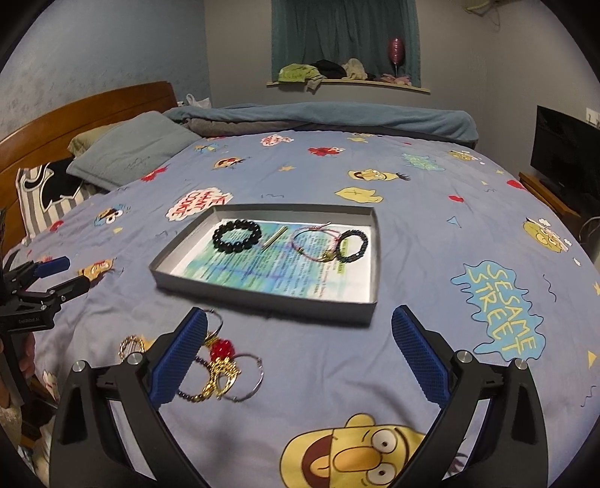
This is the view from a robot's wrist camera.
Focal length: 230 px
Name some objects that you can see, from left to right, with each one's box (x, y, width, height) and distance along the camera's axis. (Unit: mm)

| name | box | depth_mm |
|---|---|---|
| blue pillow | [66, 111, 134, 80] | 756 |
| gold hair clip | [118, 335, 29, 27] | 208 |
| gray shallow box | [149, 204, 231, 120] | 298 |
| blue blanket | [164, 102, 314, 41] | 837 |
| black bead bracelet | [212, 219, 50, 35] | 337 |

